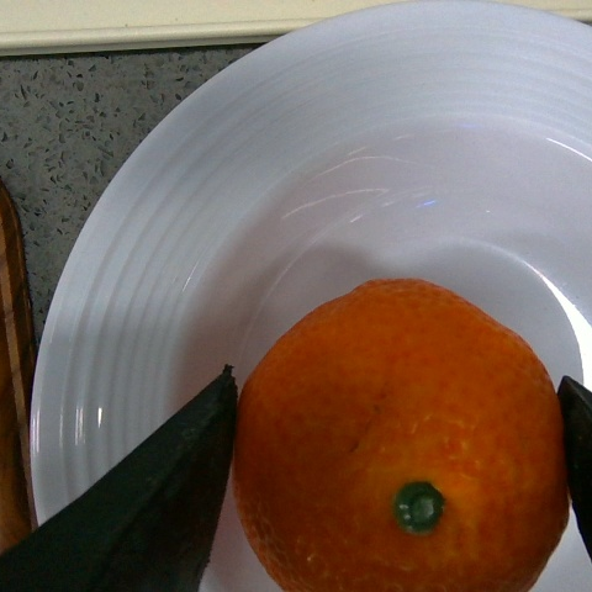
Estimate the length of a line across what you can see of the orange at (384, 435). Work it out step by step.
True size ≈ 5.9 cm
Endpoints: (237, 435), (561, 435)
Size in pixels = 561 − 237 = 324 px
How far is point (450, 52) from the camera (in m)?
0.128
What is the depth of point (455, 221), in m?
0.146
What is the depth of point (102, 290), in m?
0.113
